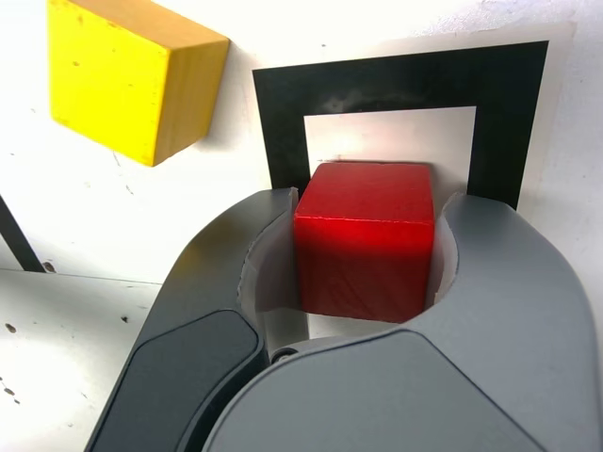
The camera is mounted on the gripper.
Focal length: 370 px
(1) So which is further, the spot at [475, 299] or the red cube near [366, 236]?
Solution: The red cube near [366, 236].
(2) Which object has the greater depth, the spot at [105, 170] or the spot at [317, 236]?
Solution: The spot at [105, 170].
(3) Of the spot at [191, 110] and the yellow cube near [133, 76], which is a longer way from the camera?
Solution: The spot at [191, 110].
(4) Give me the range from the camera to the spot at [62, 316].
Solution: ~26.3 centimeters.
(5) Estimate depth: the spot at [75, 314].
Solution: ~25.7 centimeters.
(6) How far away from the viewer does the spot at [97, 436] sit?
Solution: ~5.7 centimeters.
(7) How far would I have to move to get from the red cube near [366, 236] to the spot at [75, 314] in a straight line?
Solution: ~24.1 centimeters.
